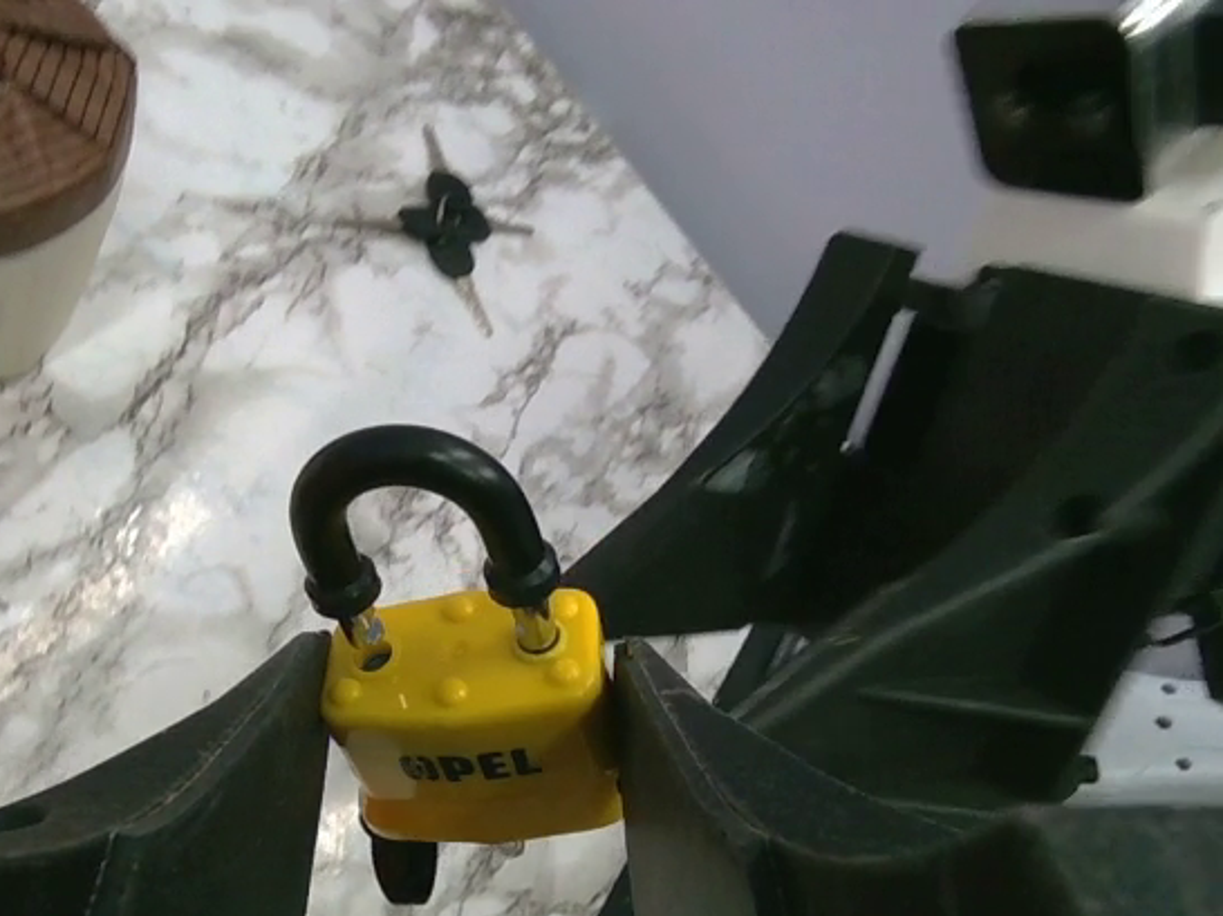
**If the photo were a map with north at the top, would the black shackle be north of the padlock?**
Yes.

**If the camera pans left, will the black shackle drift toward the middle of the frame?**
Yes.

**Which side edge of the image, right or left, would the black shackle reach first if pushed sideways along the shortest route out?**
Left.

